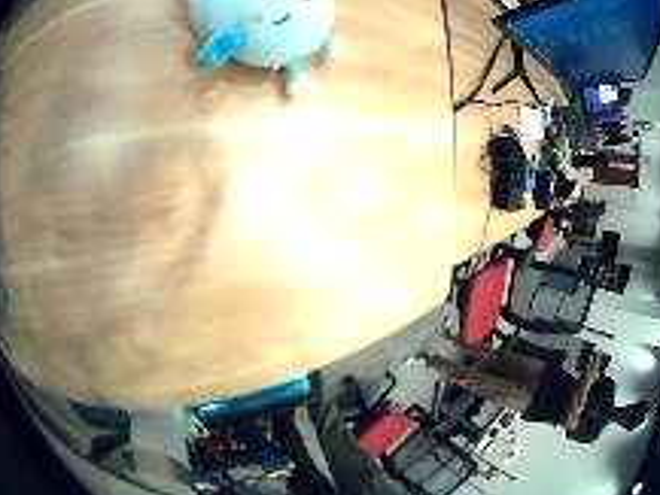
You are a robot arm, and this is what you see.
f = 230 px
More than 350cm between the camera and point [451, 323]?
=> Nope
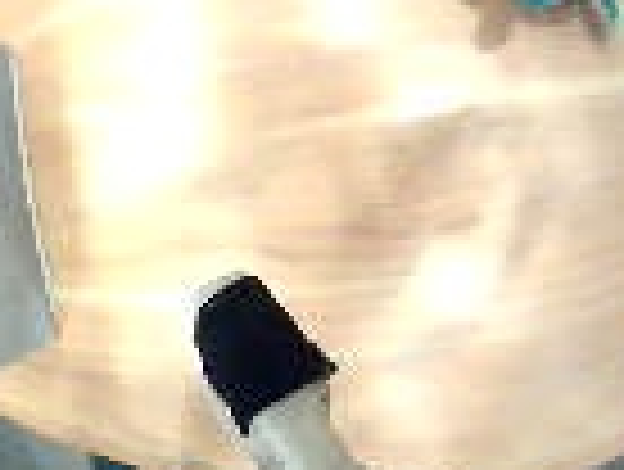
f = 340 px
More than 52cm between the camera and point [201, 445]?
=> Nope
